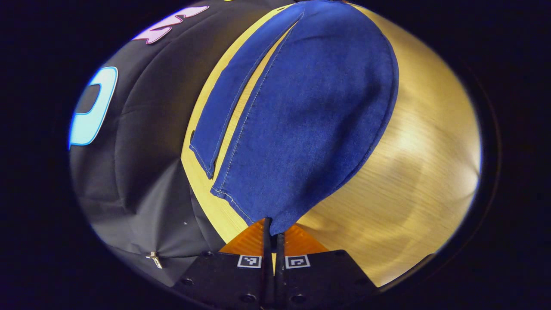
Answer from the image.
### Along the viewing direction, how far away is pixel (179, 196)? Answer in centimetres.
Roughly 47.9 cm from the viewpoint.

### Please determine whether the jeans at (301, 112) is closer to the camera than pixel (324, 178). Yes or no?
no

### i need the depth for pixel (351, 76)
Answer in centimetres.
Its depth is about 9.6 cm.

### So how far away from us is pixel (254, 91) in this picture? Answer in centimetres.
Depth: 19.5 cm.

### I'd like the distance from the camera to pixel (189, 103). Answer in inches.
16.8 in from the camera.

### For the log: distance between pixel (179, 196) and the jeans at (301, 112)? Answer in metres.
It comes to 0.619 m.

